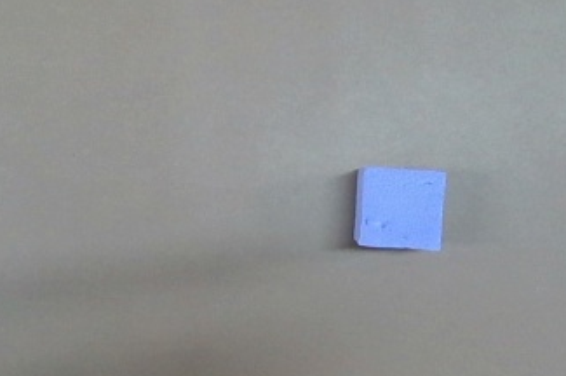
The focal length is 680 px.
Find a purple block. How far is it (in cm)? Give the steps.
Pixel: (401, 201)
Endpoints: (357, 206), (443, 211)
Apparent size = √((443 - 357)² + (211 - 206)²) = 86 px
Actual size ≈ 6.2 cm
Distance = focal length · actual size / apparent size = 680 · 6.2 / 86 = 49.0 cm
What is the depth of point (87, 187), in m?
0.56
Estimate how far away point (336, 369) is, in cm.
57.0
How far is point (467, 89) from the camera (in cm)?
54.4
